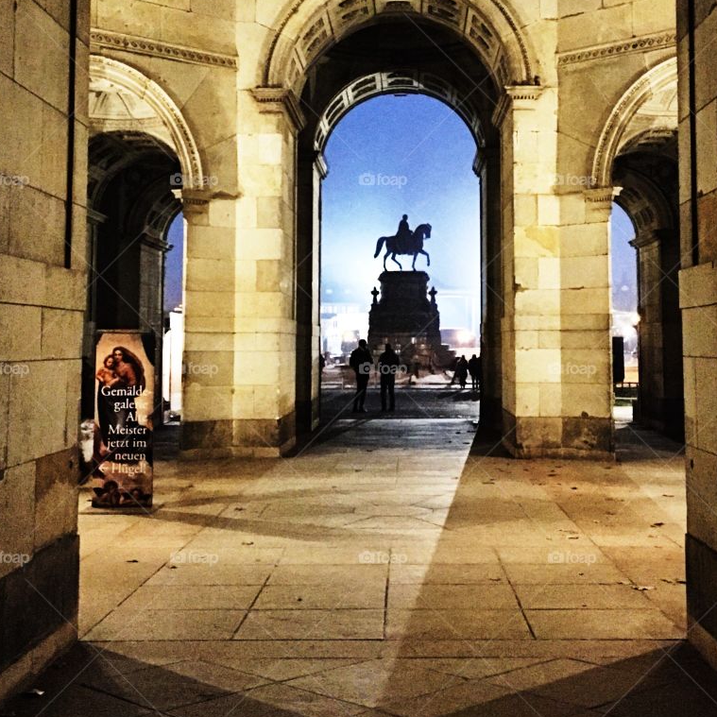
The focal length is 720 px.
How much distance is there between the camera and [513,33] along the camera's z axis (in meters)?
12.1

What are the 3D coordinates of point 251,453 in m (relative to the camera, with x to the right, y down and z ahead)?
(-1.76, 1.57, 11.84)

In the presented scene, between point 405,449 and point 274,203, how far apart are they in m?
4.91

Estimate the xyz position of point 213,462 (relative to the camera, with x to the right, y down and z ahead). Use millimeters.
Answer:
(-2359, 1685, 11664)

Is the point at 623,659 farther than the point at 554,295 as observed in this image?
No

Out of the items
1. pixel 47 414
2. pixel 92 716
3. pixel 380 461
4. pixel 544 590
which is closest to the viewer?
pixel 92 716

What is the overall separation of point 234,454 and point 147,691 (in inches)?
323

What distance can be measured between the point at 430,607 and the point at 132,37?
1017 cm

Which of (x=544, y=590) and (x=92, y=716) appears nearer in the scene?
(x=92, y=716)

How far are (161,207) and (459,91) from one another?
347 inches

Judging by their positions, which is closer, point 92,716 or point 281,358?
point 92,716

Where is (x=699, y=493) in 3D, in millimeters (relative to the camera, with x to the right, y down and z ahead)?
(1982, 784, 4151)

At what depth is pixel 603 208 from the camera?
38.4ft

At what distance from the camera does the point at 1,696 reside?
346 centimetres

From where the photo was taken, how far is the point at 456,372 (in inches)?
1157

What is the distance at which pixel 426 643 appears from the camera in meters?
4.28

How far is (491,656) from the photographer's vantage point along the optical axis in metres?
4.08

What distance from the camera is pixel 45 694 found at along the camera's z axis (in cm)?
363

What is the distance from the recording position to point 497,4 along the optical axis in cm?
1207

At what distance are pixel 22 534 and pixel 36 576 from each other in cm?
29

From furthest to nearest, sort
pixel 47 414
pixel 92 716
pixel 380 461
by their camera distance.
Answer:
pixel 380 461, pixel 47 414, pixel 92 716

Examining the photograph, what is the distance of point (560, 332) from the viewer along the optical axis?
11889 millimetres

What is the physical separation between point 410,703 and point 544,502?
17.6ft
